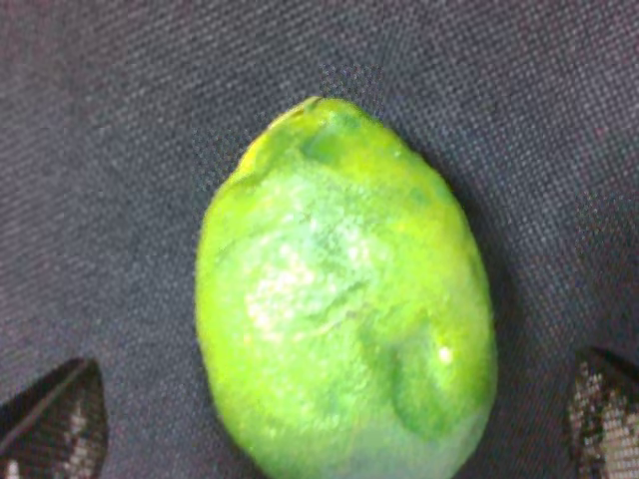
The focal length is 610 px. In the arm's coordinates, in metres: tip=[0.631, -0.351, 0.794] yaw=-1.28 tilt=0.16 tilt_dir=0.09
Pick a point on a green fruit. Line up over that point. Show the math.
Green fruit: pixel (344, 314)
Spot straight below the gripper: (334, 391)
Gap right in the image ~ 0.002 m
Gap up in the image ~ 0.019 m
Image right, in the arm's axes = (cos(yaw), sin(yaw)) = (cos(-1.28), sin(-1.28)) = (0.287, -0.958)
Image up, in the arm's axes = (-sin(yaw), cos(yaw)) = (0.958, 0.287)
Move = gap right * image right + gap up * image up = 0.002 * (0.287, -0.958) + 0.019 * (0.958, 0.287) = (0.019, 0.004) m
New position = tip + move = (0.631, -0.351) + (0.019, 0.004) = (0.650, -0.347) m
Distance to move = sqrt(0.019**2 + 0.004**2) = 0.019 m
Already lined up (within 0.02 m)? 0.019 < 0.02, so yes
